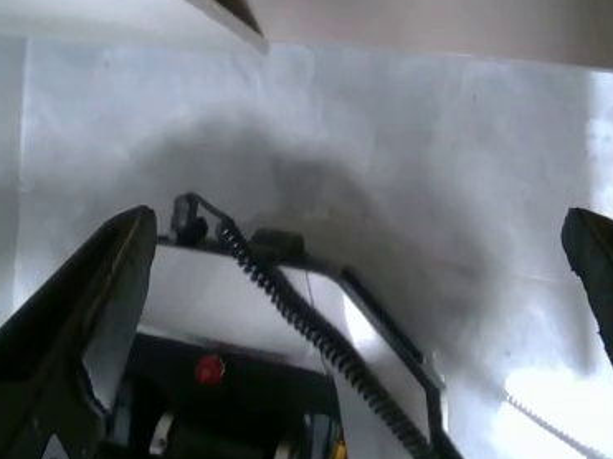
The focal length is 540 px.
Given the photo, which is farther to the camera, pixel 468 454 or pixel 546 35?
pixel 468 454

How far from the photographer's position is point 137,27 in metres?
0.532

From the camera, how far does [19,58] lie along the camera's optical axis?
82.1 cm

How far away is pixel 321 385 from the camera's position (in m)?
0.528

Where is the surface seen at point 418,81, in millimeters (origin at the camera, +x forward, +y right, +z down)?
(675, 142, -186)

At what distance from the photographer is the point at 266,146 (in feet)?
2.440

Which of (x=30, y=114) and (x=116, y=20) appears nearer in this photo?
(x=116, y=20)

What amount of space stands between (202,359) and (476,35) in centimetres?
43.1

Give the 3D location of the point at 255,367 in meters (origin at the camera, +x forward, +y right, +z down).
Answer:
(0.549, -0.051, 0.140)

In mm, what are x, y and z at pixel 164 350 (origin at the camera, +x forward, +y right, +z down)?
(583, -152, 130)

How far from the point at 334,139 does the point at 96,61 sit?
37.6 cm

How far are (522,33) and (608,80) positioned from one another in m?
0.169

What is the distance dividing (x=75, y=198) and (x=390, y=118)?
499mm

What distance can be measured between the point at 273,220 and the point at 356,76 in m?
0.222

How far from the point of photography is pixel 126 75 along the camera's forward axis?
0.790 m

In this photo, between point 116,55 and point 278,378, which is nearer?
point 278,378

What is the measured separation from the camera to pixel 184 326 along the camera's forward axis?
567mm

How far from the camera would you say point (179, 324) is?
57.0 cm

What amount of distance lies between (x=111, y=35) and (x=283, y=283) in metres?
0.339

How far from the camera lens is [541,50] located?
0.516 m

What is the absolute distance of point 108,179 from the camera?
82.3 centimetres
